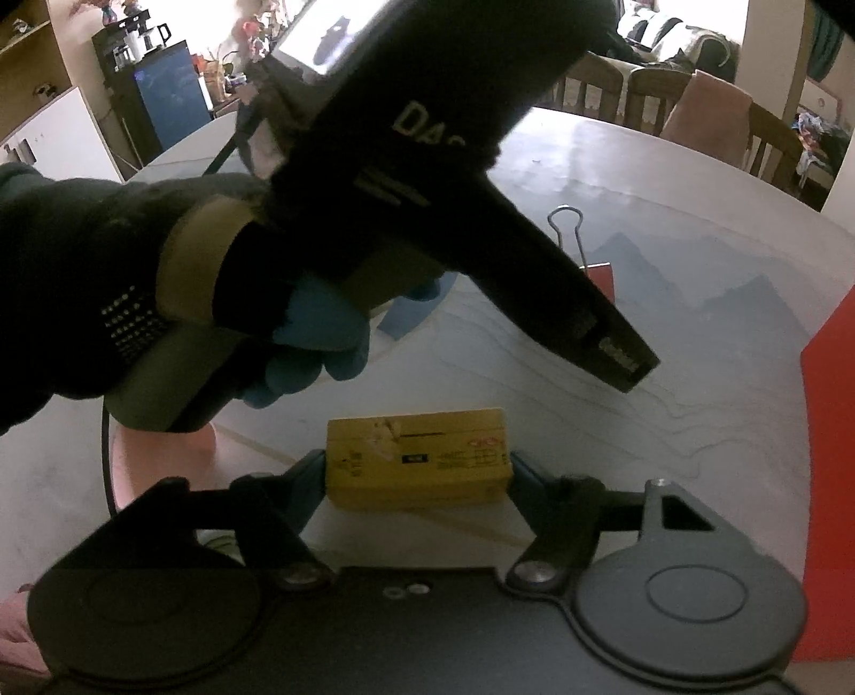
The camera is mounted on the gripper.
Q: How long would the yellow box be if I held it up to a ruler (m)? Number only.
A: 0.057
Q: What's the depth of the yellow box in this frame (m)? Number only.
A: 0.120
